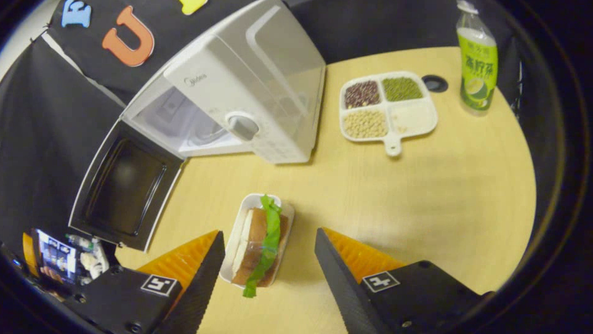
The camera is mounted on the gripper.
The microwave at (247, 89) sits 18.3 centimeters from the camera.
The distance from the camera to the spot at pixel (285, 280) is 23.3 centimeters.
Between the spot at pixel (388, 205) and the spot at pixel (324, 55), the object deeper in the scene is the spot at pixel (324, 55).
Measured point to point, the spot at pixel (388, 205) and the microwave at (247, 89) are 22.9 centimeters apart.
Straight-line distance, the spot at pixel (312, 153) to the spot at pixel (157, 240): 46.7 centimeters.
The depth of the spot at pixel (312, 153) is 33.1 centimeters.
